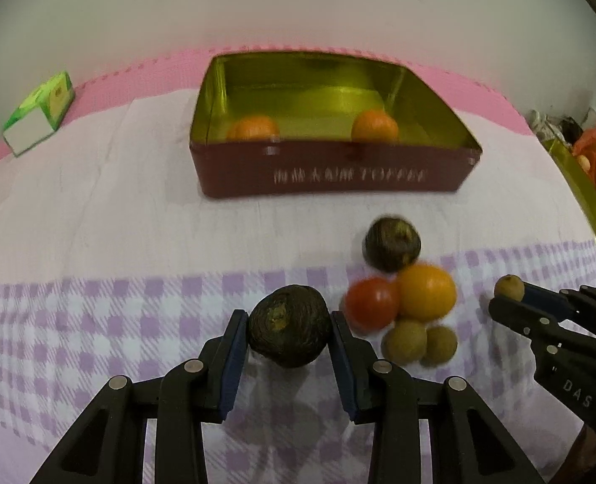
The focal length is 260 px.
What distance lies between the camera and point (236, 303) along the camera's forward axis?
14.4 centimetres

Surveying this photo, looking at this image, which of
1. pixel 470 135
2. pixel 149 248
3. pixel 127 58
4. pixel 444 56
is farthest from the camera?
pixel 444 56

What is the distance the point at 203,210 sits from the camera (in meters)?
0.173

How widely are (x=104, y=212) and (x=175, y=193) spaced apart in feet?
0.212

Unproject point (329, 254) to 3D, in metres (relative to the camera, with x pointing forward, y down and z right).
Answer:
(0.166, 0.008, 0.020)

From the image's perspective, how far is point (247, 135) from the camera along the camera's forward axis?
0.169 meters

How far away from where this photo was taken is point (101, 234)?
15.5 cm

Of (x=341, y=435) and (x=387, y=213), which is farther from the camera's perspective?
(x=387, y=213)

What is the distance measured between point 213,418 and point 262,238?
11.9cm

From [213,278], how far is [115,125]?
23.7 centimetres

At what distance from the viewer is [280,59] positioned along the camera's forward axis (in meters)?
0.240

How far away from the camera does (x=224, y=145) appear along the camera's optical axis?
5.52 inches

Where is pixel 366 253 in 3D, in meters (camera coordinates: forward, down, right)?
(0.169, 0.008, 0.046)

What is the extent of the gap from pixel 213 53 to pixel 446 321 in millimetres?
463

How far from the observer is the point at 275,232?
0.558ft

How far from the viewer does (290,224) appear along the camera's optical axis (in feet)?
0.572

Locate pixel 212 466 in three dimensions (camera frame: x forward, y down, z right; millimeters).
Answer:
(94, 121, -44)

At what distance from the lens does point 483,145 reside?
0.272 metres

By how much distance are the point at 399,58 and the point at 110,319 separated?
57.2 cm

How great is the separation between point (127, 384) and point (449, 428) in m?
0.099

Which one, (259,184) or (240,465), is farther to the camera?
(259,184)

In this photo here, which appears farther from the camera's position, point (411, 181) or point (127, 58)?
point (127, 58)

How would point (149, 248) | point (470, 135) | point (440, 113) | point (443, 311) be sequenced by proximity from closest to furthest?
point (443, 311) → point (149, 248) → point (470, 135) → point (440, 113)
